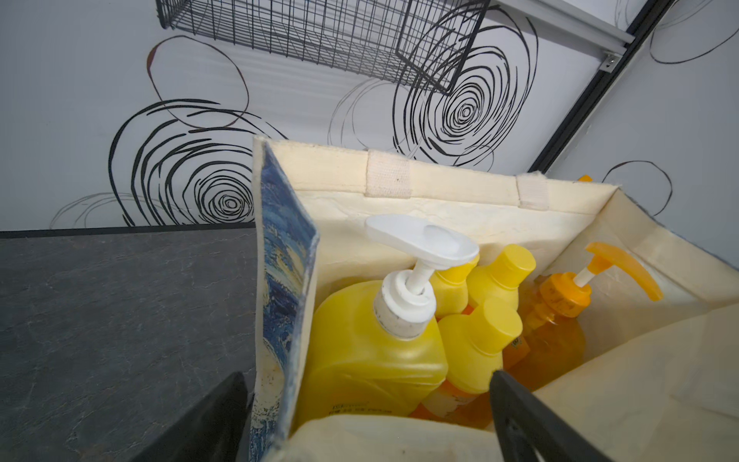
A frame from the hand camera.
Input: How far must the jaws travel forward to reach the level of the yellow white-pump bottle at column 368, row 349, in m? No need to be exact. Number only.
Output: 0.05
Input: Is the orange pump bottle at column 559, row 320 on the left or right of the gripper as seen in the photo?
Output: right
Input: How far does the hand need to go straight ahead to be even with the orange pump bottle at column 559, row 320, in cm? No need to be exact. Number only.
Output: 12
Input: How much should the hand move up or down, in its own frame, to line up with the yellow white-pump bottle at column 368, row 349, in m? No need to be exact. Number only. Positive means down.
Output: 0.04
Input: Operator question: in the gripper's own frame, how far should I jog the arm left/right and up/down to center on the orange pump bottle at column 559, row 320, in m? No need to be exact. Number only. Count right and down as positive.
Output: [0.18, 0.09]
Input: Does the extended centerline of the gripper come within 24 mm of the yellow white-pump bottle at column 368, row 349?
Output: no
